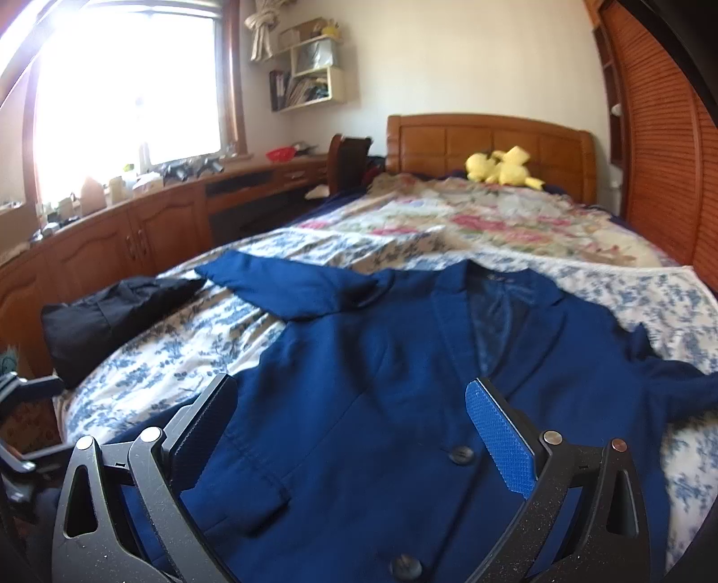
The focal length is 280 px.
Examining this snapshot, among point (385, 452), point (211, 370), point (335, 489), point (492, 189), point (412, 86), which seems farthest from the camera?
point (412, 86)

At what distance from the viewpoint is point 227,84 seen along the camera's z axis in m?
1.370

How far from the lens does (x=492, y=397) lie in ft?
0.290

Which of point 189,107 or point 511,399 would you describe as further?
point 189,107

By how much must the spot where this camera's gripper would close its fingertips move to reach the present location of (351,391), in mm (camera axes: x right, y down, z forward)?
(-1, 49, 115)

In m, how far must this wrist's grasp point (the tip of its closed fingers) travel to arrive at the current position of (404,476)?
0.107

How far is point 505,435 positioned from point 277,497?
0.160 metres

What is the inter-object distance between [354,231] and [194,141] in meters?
1.459

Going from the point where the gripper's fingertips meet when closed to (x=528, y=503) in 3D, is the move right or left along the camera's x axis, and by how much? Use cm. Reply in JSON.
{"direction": "right", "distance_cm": 4.0}

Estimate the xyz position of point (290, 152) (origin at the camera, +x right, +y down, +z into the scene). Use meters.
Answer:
(-0.427, -1.028, 1.730)

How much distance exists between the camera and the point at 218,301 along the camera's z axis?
468 mm

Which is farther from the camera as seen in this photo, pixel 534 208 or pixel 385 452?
pixel 534 208

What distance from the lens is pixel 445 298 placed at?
1.352 feet

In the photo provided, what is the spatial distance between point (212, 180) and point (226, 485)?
1.301 metres

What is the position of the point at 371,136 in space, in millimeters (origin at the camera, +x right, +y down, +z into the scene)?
(153, -1192, 1796)

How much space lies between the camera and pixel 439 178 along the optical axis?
1.442 metres

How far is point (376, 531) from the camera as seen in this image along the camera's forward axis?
127mm

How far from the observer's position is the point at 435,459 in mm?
178

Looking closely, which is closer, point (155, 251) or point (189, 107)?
point (155, 251)

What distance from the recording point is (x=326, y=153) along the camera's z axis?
2.018 meters

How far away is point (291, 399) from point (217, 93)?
211.5 cm

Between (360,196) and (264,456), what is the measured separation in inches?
49.70

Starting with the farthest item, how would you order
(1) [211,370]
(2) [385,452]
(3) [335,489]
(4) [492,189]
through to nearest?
(4) [492,189], (1) [211,370], (2) [385,452], (3) [335,489]

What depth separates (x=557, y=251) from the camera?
57.1 cm

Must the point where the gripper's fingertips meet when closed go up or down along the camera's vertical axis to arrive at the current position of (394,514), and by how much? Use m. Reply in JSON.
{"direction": "down", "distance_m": 0.105}

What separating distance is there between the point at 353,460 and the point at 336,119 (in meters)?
2.249

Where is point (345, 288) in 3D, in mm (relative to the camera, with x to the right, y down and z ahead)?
(-8, -13, 399)
